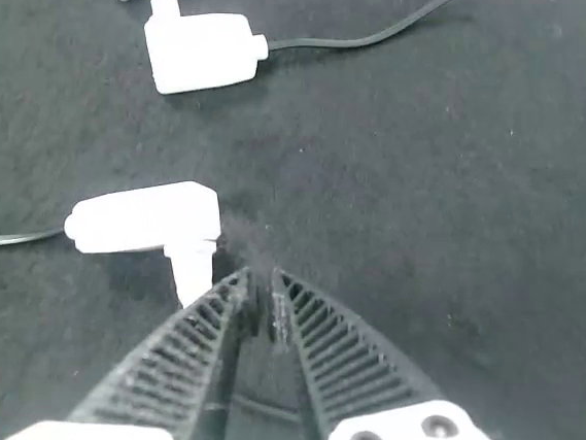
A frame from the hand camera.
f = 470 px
Does the spot at (217, 293) appear closer to the camera than the spot at (340, 215) in this picture? Answer yes or no.
Yes
I'd like the distance from the camera to the L-shaped plug at (145, 222).
16.5 cm
Which one is more in the foreground, the blocky plug at (201, 55) or the spot at (5, 413)?
The spot at (5, 413)
please estimate depth for the spot at (543, 189)
22.4 cm
Does the gap between the lens and the spot at (565, 343) exceed 10 cm? Answer yes or no.
Yes
Guess how far the spot at (124, 317) is from the lens.
17.9 cm
Please verify whether the lens is less than 9 cm from the spot at (393, 256). Answer yes or no.
No
